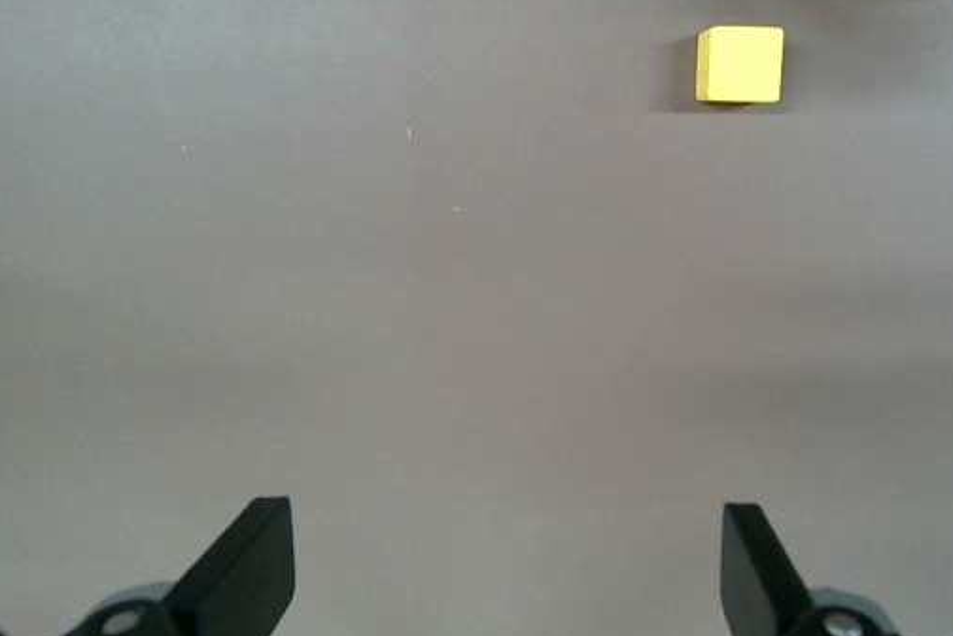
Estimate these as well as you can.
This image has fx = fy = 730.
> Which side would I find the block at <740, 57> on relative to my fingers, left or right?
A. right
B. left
A
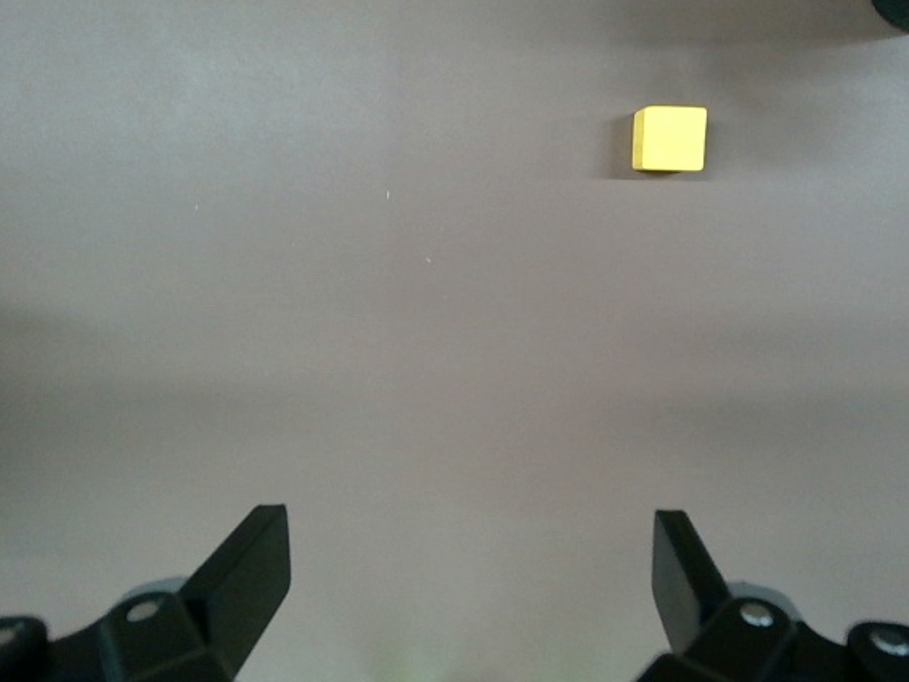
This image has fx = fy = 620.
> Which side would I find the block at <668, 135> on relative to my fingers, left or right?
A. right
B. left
A
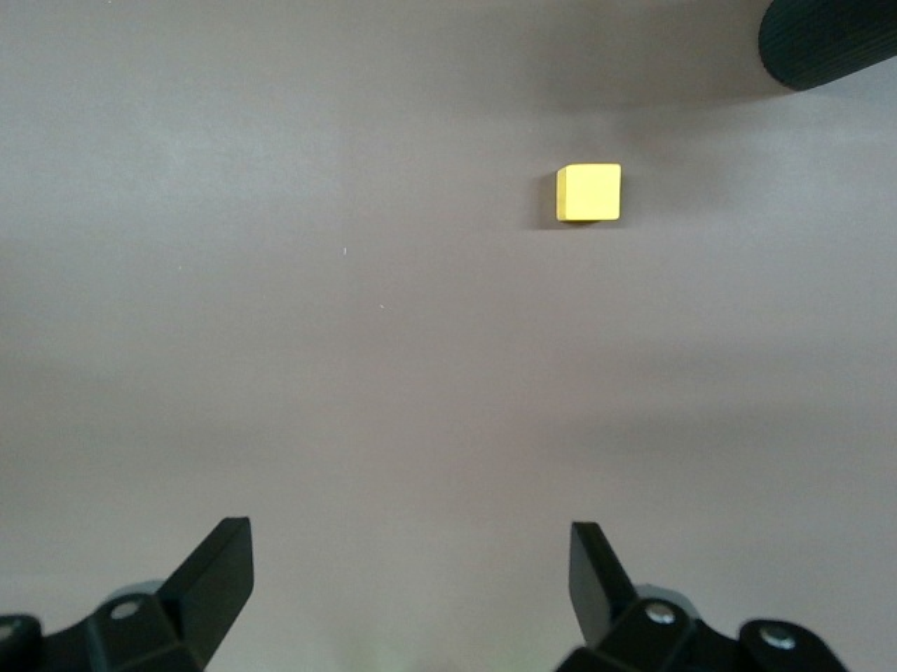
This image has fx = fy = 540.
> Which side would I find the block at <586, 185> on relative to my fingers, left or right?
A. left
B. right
B
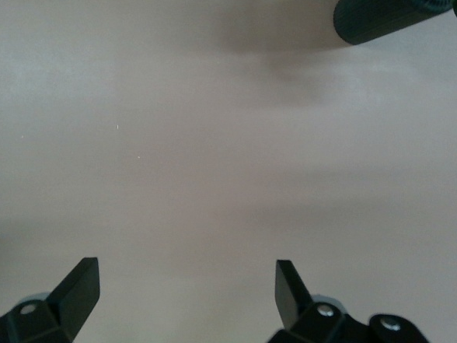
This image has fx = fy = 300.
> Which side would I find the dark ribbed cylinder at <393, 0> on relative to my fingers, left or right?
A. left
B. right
B
